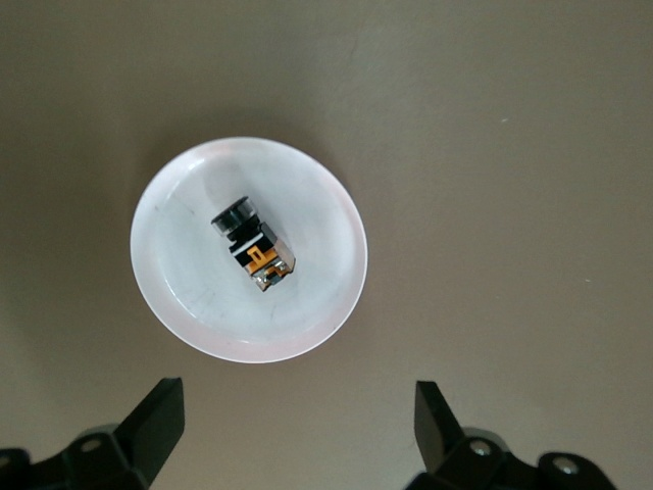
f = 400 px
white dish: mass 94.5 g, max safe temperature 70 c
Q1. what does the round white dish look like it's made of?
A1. it looks like it's made of plastic.

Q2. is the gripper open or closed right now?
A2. it's open

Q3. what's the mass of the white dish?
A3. 94.5 g

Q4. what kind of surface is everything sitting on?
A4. a plain, greyish-brown flat surface

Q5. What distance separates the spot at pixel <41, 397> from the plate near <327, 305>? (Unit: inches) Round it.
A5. about 11 inches

